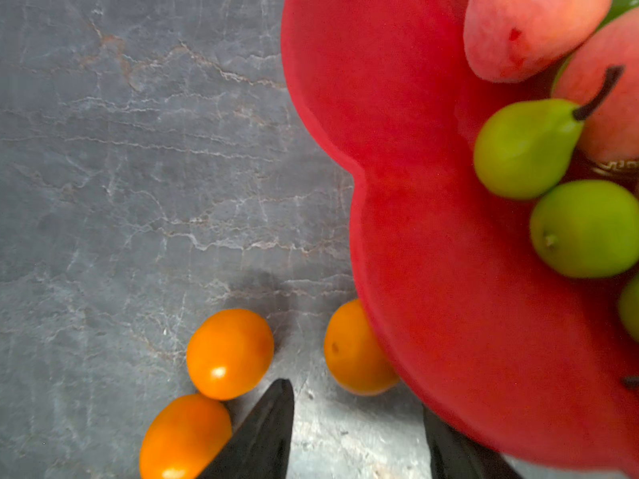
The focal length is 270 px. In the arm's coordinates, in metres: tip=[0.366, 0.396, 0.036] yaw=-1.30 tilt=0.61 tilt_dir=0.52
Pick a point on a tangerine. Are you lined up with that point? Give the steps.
Tangerine: pixel (355, 348)
Spot straight below the gripper: (358, 392)
Gap right in the picture: about -0.001 m
Gap up in the picture: about 0.015 m
Picture right, in the arm's axes = (cos(yaw), sin(yaw)) = (cos(-1.30), sin(-1.30)) = (0.267, -0.964)
Picture up, in the arm's axes = (-sin(yaw), cos(yaw)) = (0.964, 0.267)
Move = gap right * picture right + gap up * picture up = -0.001 * (0.267, -0.964) + 0.015 * (0.964, 0.267) = (0.014, 0.005) m
Target = tip + move = (0.366, 0.396) + (0.014, 0.005) = (0.380, 0.401) m
Distance to move = sqrt(0.014^2 + 0.005^2) = 0.015 m
Lined up (within 0.02 m)? 0.015 < 0.02, so yes
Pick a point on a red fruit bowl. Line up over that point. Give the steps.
Red fruit bowl: pixel (397, 215)
Spot straight below the gripper: (358, 392)
Gap right in the picture: about 0.014 m
Gap up in the picture: about 0.055 m
Picture right, in the arm's axes = (cos(yaw), sin(yaw)) = (cos(-1.30), sin(-1.30)) = (0.267, -0.964)
Picture up, in the arm's axes = (-sin(yaw), cos(yaw)) = (0.964, 0.267)
Move = gap right * picture right + gap up * picture up = 0.014 * (0.267, -0.964) + 0.055 * (0.964, 0.267) = (0.057, 0.001) m
Target = tip + move = (0.366, 0.396) + (0.057, 0.001) = (0.423, 0.397) m
Distance to move = sqrt(0.057^2 + 0.001^2) = 0.057 m
Lined up to begin with (within 0.02 m)? 0.057 >= 0.02, so no
